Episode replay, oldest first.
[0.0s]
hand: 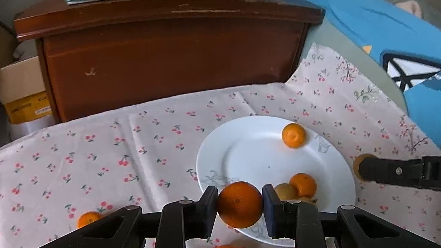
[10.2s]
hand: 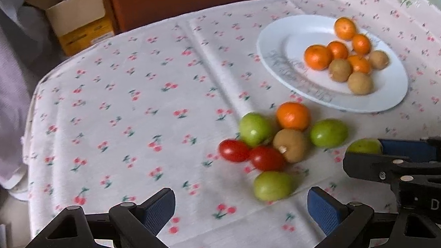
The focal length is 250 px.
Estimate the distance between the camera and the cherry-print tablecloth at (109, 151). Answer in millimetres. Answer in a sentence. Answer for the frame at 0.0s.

The camera is 285 millimeters from the cherry-print tablecloth at (109, 151).

